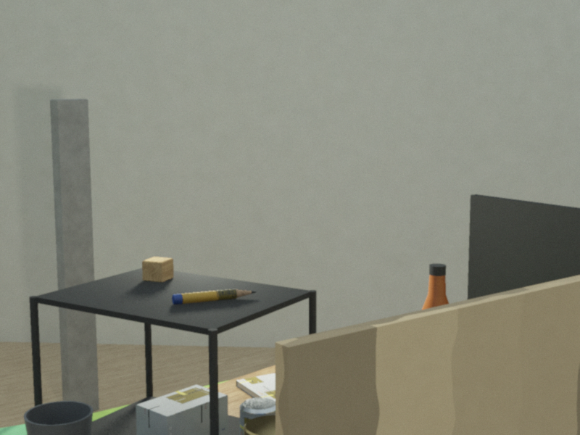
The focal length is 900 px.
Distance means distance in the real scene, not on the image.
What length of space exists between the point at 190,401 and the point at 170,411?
0.159 feet

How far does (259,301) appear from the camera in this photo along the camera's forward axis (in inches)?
51.63

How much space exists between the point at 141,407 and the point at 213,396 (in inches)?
8.59

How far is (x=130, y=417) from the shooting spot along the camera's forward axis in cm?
149.2

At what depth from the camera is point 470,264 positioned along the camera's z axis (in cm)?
209.4

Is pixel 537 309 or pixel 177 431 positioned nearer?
pixel 537 309

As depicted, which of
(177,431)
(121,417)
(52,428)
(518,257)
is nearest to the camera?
(52,428)

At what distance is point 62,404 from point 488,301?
2.077ft

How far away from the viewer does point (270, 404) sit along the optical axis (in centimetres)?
120.1

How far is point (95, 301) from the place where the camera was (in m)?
1.32

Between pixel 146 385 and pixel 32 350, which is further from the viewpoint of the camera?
pixel 146 385

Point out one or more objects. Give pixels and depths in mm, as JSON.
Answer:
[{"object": "block", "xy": [157, 269], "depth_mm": 1435}, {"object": "marker", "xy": [209, 296], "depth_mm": 1308}]

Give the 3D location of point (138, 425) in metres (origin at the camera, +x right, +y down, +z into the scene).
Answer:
(-0.229, 0.314, 1.359)

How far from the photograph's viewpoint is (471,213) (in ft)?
6.82

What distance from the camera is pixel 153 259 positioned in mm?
1450

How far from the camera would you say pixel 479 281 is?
81.79 inches

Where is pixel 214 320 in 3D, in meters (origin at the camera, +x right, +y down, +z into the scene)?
(-0.102, 0.138, 1.214)
